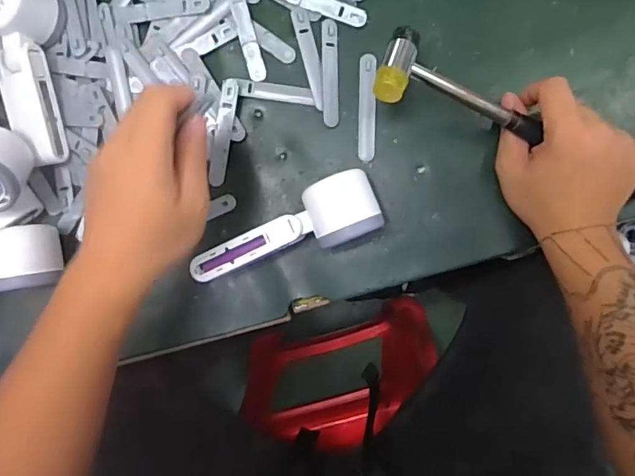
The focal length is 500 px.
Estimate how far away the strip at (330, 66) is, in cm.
45.4
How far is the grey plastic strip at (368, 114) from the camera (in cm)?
45.3
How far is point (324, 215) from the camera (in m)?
0.41
